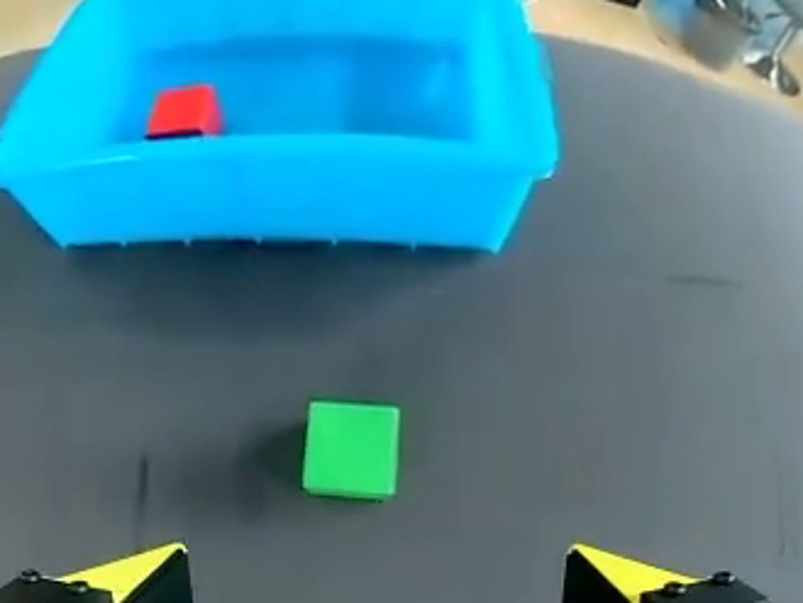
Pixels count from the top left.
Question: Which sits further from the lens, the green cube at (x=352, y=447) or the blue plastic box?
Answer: blue plastic box

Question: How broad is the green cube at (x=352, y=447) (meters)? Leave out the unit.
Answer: 0.032

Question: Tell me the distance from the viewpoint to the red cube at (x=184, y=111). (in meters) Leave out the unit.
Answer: 0.207

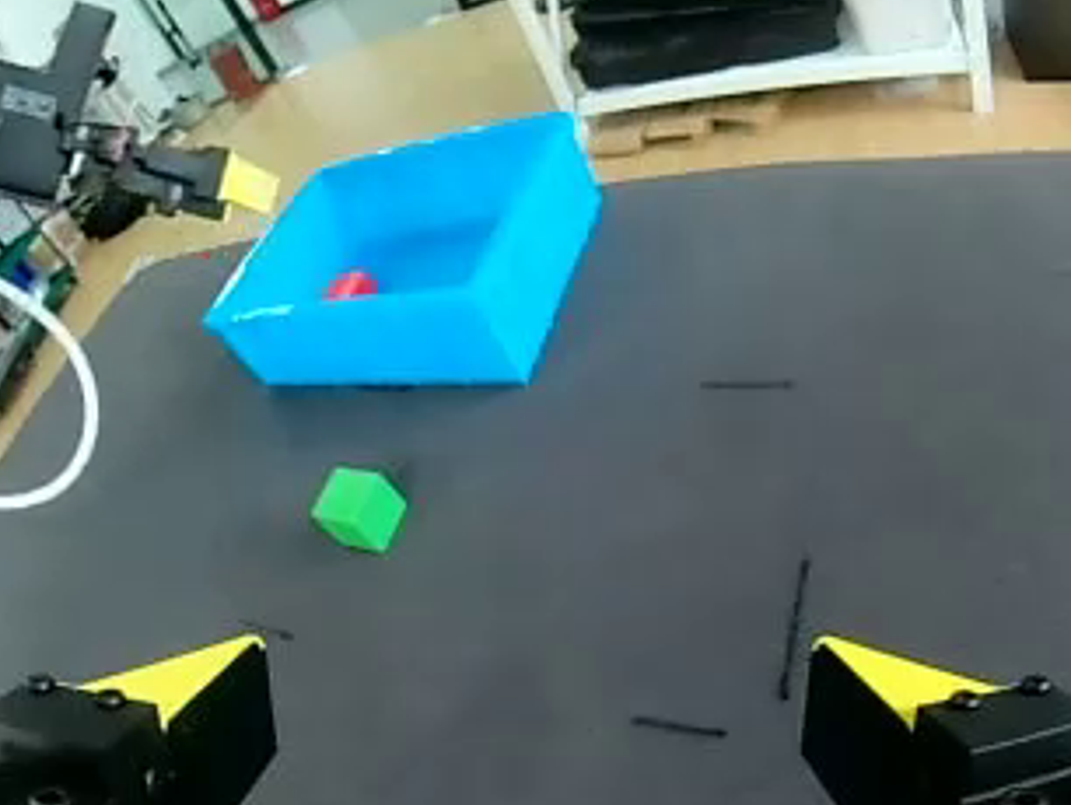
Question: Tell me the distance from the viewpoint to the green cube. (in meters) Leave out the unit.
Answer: 0.351

